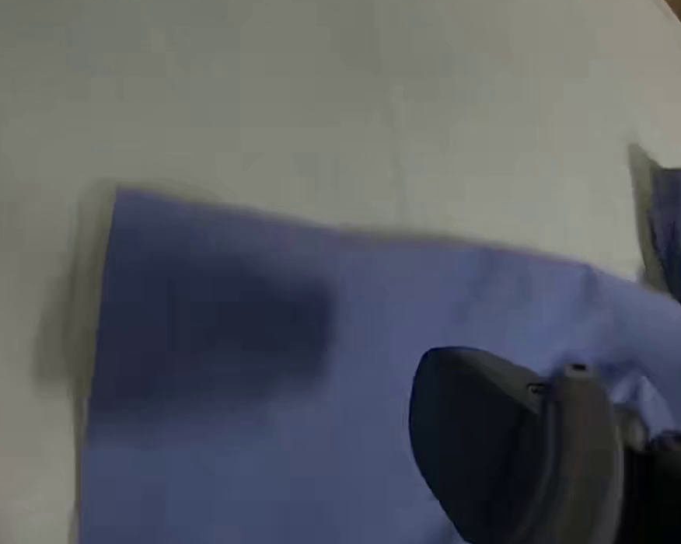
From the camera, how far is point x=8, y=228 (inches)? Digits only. 4.2
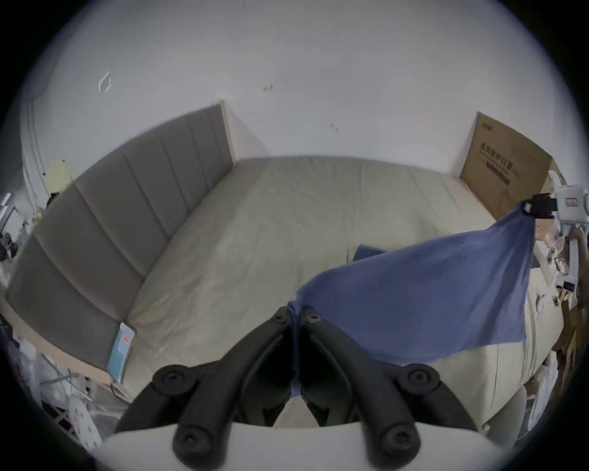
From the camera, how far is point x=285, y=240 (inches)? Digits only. 18.6
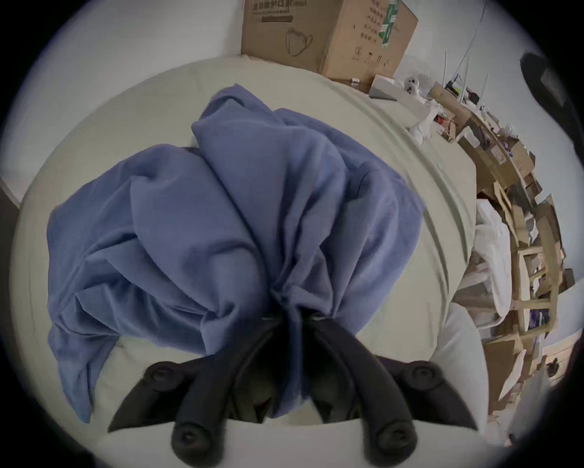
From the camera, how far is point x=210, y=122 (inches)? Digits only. 5.0
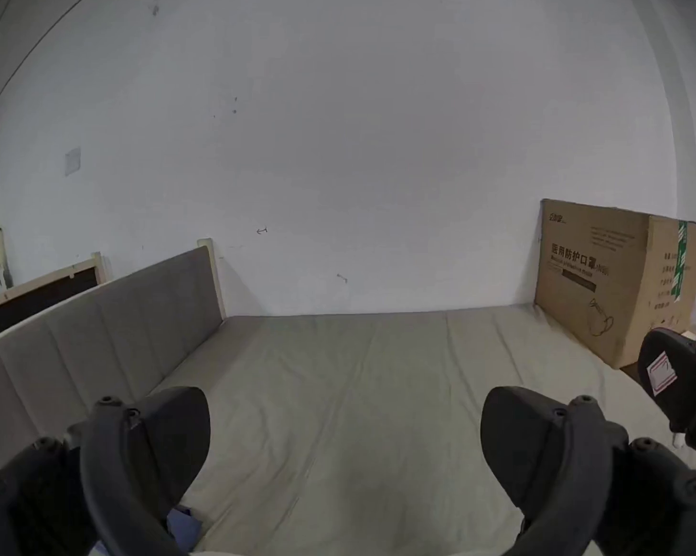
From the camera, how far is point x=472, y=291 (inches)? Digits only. 44.7
